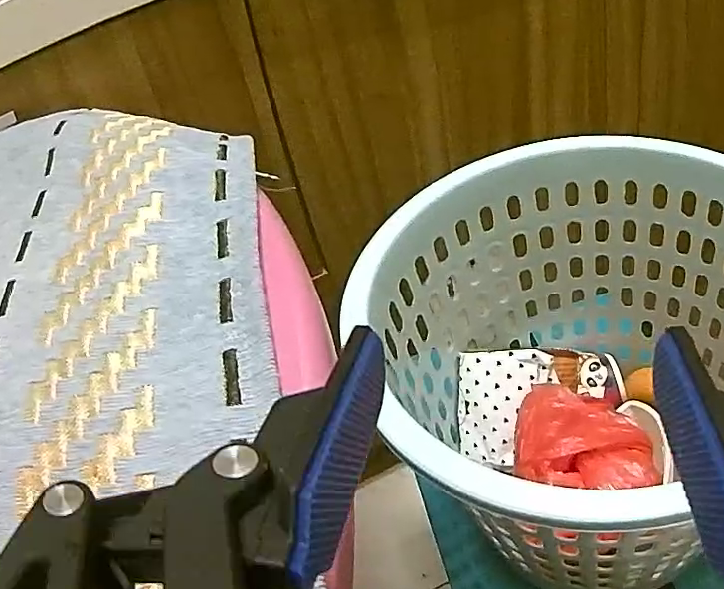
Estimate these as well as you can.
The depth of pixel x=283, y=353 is 0.220 meters.
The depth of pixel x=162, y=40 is 0.481 meters.
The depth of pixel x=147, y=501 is 0.086 meters.
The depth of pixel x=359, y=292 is 0.328 meters.
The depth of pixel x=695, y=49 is 0.577 meters.
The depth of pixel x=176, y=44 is 0.488 meters.
